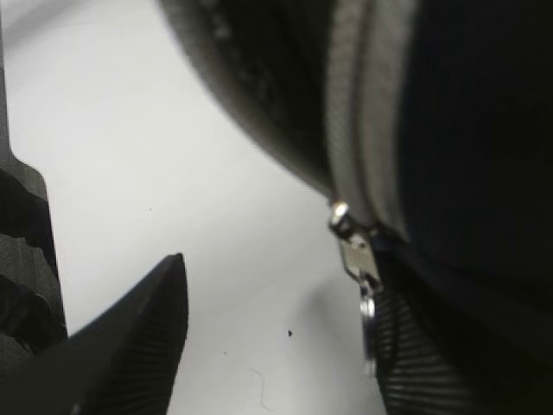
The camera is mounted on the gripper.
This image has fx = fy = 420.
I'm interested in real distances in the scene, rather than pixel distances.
- Distance (the point at 169,286, the point at 77,239): 18 centimetres
- camera range to the point at 172,271: 10 centimetres
- the point at 189,360 distance from viewpoint: 19 centimetres
- closer to viewer the point at 359,310 vs the point at 169,286: the point at 169,286
- nearest pick (the point at 244,297, the point at 130,266): the point at 244,297
- camera-to-point at 77,239 distance: 25 centimetres
- the point at 189,360 to the point at 130,266 straight line: 6 centimetres
